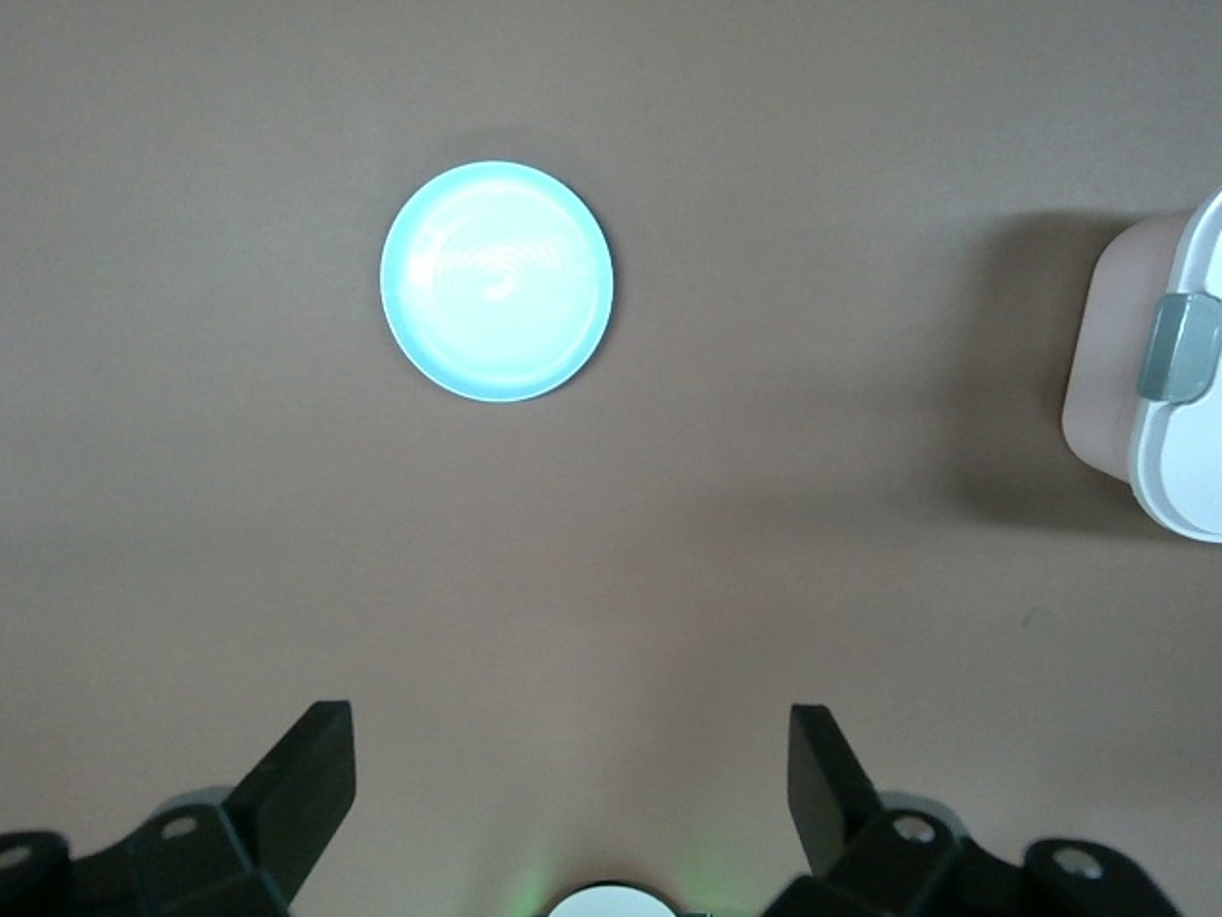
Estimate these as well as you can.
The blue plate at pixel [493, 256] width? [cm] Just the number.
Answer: 18.4
